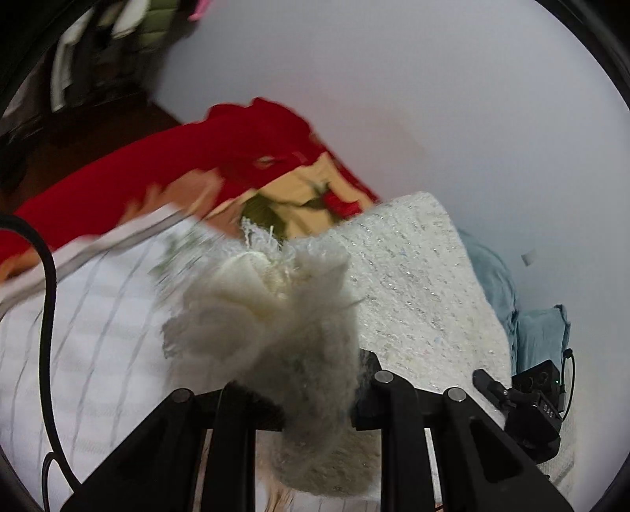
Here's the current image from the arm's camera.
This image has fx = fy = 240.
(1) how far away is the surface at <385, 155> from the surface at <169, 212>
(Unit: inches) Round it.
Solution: Around 34 inches.
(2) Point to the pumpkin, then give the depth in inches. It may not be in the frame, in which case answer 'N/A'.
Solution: N/A
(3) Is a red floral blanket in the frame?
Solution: Yes.
